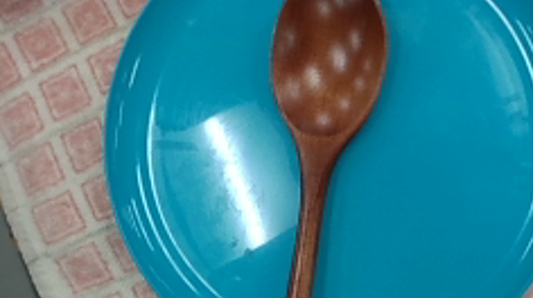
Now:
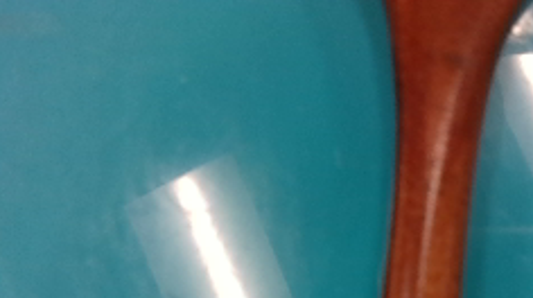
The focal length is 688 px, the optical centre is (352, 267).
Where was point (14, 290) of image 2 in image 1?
[185, 234]
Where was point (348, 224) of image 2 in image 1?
[289, 217]
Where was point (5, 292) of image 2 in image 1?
[183, 235]
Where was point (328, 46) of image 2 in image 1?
[284, 159]
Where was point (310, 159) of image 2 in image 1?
[278, 196]
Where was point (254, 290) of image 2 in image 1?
[259, 237]
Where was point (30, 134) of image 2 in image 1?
[189, 184]
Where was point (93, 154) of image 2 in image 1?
[209, 192]
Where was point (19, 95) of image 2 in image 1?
[185, 171]
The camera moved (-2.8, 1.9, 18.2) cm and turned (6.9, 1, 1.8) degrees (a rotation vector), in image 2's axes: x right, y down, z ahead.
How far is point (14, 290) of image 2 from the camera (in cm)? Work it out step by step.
Match in image 1: (185, 234)
Lens distortion: small
Corrected for the turn = (185, 234) rotated by (-6.9, -1, -1.8) degrees = (172, 322)
Disparity in x = 172 - 14 = 158 px
Pixels from centre = 172 - 352 = -180 px
Depth = (focal length * move right - pixels from centre * move ahead) / disparity = (688 * (-2.8) - (-180) * 18.2) / 158 = (-1926.4 - (-3276)) / 158 = 1349.6 / 158 = 8.5 cm
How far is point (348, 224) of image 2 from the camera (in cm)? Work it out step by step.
Match in image 1: (289, 217)
Lens distortion: small
Corrected for the turn = (289, 217) rotated by (-6.9, -1, -1.8) degrees = (277, 302)
Disparity in y = 302 - 224 = 78 px
Pixels from centre = 302 - 267 = 35 px
Depth = (focal length * move down - pixels from centre * move ahead) / disparity = (688 * 1.9 - 35 * 18.2) / 78 = (1307.2 - 637) / 78 = 670.2 / 78 = 8.6 cm
